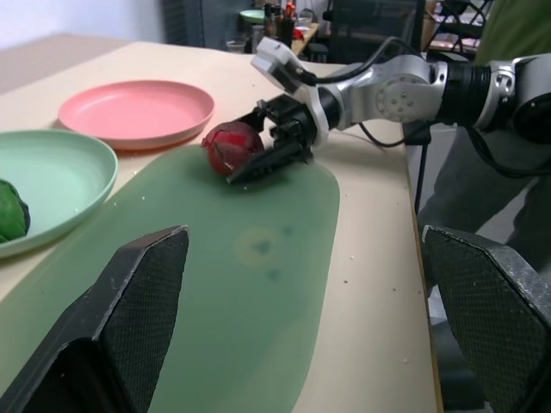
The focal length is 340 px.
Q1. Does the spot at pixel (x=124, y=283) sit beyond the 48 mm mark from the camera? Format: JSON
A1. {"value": true}

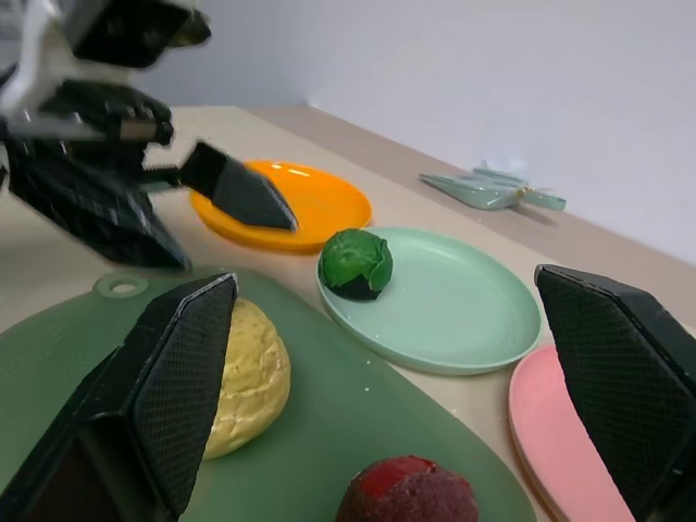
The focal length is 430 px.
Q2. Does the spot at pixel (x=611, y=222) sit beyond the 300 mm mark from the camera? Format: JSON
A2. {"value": true}

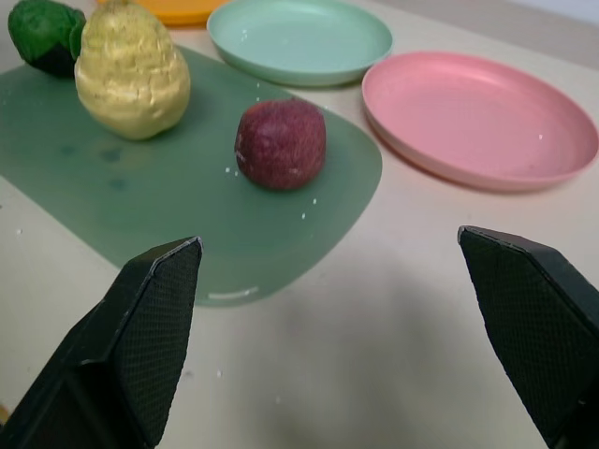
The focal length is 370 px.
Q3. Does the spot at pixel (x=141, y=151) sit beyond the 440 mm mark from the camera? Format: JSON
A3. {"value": false}

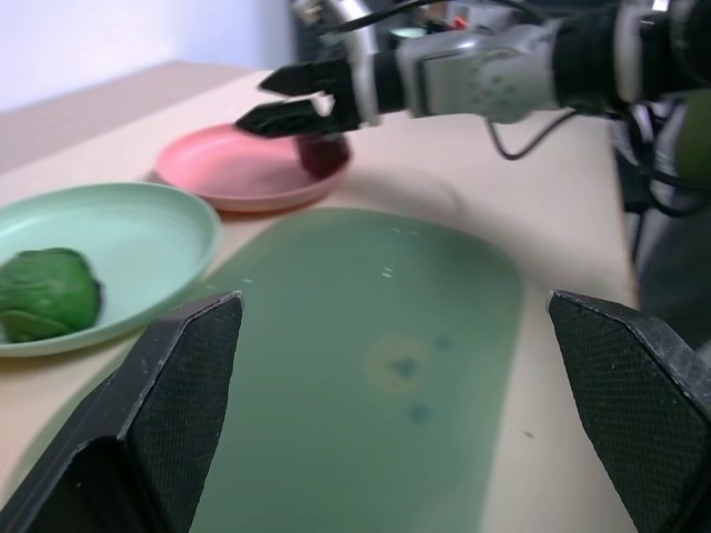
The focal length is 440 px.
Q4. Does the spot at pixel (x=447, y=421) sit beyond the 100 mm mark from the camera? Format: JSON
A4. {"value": true}

